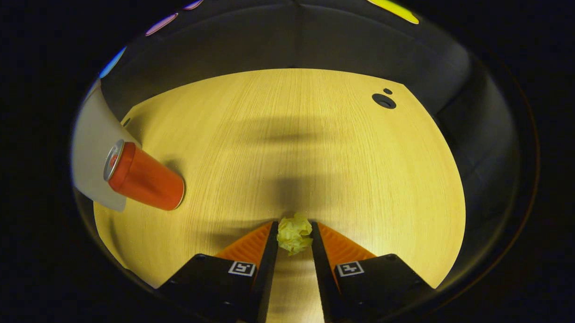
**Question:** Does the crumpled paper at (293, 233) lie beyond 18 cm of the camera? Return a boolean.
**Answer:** false

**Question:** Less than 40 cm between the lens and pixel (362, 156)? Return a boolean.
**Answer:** true

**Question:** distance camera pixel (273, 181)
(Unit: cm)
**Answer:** approximately 16.7 cm

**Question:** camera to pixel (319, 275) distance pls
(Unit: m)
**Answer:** approximately 0.066 m

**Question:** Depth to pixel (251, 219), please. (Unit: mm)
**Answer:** approximately 145 mm

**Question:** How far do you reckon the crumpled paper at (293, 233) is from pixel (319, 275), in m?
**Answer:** approximately 0.053 m

